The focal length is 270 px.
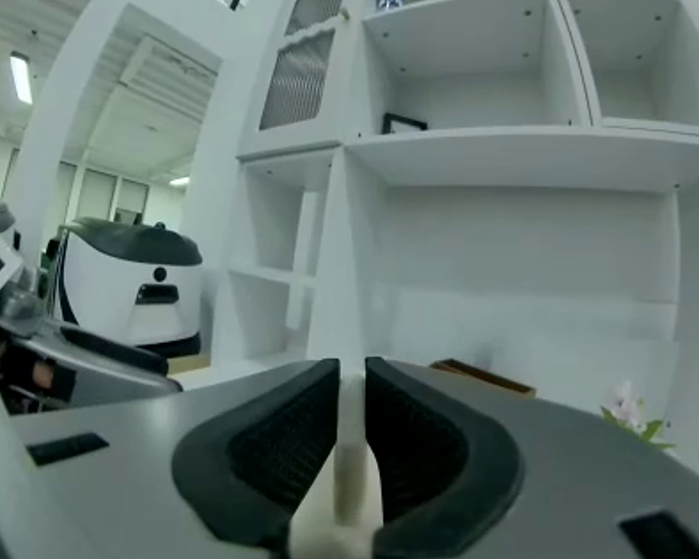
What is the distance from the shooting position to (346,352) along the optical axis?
559 mm

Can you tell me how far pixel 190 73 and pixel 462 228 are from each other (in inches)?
99.40

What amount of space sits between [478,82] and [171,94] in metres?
2.838

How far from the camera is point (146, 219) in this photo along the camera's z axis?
4.450 metres

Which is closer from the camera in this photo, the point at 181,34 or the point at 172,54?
the point at 181,34

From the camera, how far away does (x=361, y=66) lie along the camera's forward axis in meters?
0.448

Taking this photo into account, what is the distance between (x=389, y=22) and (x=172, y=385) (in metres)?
0.692

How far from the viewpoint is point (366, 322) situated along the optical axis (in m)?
0.620

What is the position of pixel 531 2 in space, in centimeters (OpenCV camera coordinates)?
(35.0, -50.1, 27.6)

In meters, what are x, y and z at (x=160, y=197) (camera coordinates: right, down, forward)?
(-3.761, -1.477, 4.506)

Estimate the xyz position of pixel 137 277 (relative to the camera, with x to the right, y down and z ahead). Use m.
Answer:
(-0.704, 0.020, 0.770)

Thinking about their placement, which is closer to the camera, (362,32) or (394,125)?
(362,32)

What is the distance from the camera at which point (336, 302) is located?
49.8 cm

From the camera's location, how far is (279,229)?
699mm

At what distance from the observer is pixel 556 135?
281mm

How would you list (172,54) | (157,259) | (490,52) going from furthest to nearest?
(172,54), (157,259), (490,52)

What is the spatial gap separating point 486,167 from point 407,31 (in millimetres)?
362

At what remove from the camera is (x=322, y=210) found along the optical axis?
0.789 metres

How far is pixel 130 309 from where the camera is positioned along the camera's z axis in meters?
0.760

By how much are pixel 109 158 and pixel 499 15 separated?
6.049 m

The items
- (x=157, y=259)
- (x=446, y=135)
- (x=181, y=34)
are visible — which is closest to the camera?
(x=446, y=135)

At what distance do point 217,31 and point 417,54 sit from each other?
1.708m

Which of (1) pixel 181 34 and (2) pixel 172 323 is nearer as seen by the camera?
(2) pixel 172 323
